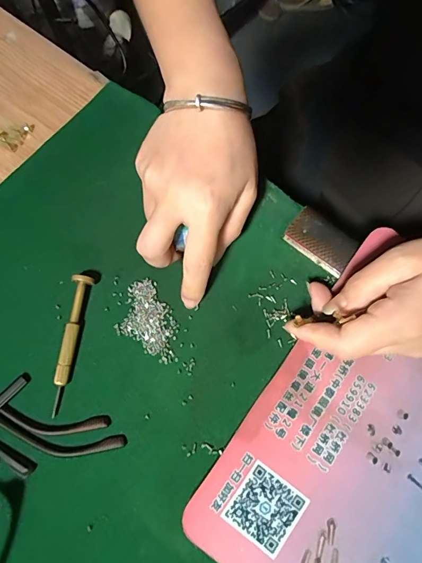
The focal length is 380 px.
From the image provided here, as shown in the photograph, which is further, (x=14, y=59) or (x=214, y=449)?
(x=14, y=59)

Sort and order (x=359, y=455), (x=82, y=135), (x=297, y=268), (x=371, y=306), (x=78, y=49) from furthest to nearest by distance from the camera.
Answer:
1. (x=78, y=49)
2. (x=82, y=135)
3. (x=297, y=268)
4. (x=359, y=455)
5. (x=371, y=306)

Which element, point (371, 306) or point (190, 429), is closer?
point (371, 306)

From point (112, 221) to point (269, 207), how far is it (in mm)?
120

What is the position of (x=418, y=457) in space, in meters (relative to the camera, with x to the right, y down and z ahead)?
(0.128, 0.109, 0.233)

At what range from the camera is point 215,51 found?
8.99 inches

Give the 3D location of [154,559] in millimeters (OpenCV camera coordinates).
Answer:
(-34, 165, 225)

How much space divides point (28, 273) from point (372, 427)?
0.26 metres

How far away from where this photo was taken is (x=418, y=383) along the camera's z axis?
0.805 ft

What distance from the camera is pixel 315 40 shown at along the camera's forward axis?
1.46 m

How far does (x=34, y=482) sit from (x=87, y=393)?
0.06m

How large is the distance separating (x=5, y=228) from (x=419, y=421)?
32.3 cm

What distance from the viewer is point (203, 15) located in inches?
9.23

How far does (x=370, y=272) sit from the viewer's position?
0.22 metres

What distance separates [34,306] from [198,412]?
138 mm

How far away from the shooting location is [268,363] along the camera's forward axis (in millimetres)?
255

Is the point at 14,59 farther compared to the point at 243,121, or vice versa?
the point at 14,59

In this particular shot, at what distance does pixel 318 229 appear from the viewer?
0.28 meters

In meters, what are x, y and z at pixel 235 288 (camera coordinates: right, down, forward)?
(0.018, 0.005, 0.270)

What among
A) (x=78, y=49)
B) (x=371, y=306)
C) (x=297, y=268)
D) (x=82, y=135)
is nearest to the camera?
(x=371, y=306)

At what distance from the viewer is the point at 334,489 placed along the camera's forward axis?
22.9 centimetres

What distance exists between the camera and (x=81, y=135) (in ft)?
1.03

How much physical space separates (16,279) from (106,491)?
0.524ft
